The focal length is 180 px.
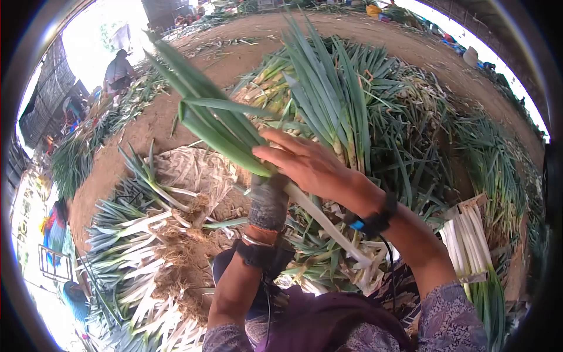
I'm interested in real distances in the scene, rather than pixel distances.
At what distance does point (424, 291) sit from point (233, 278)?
305 millimetres

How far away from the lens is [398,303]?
0.29 metres

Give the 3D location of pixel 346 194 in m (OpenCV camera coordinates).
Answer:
(0.090, 0.016, 0.244)

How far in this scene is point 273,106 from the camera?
0.78 m

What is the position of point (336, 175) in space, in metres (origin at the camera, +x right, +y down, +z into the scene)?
(0.074, -0.012, 0.245)

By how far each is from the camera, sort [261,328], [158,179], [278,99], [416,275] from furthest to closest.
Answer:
[158,179] > [278,99] > [261,328] > [416,275]

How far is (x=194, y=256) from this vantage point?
761 mm

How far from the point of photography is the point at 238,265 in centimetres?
26.7

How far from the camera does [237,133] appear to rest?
0.30m

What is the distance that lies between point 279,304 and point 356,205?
285 mm

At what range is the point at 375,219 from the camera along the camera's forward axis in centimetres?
23.2

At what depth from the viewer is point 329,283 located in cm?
59.1

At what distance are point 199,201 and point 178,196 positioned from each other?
16.3 cm

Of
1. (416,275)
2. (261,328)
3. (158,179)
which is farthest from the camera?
(158,179)

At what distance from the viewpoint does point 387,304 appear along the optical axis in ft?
1.03

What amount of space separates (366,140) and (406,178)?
0.875 ft

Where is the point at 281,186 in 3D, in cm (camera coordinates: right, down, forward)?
(-0.2, 0.5, 29.8)

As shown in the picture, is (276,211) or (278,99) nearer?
(276,211)

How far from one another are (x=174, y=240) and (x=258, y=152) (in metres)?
0.78

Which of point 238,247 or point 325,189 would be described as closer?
point 325,189

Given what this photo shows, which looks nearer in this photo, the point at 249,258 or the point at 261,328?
the point at 249,258

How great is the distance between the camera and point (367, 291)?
0.49 metres

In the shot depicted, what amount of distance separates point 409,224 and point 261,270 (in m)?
0.25
